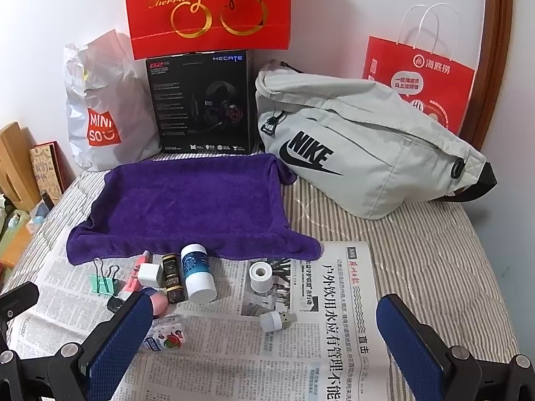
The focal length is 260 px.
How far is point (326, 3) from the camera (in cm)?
39.4
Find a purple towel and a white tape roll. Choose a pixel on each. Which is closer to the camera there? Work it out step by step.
Purple towel: pixel (222, 203), depth ≈ 44.8 cm
White tape roll: pixel (260, 270), depth ≈ 32.7 cm
Comparison: 32.7 < 44.8
Answer: white tape roll
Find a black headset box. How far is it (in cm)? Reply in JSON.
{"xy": [203, 98], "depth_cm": 48.1}
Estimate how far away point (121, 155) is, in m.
0.513
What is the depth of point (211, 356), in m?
0.264
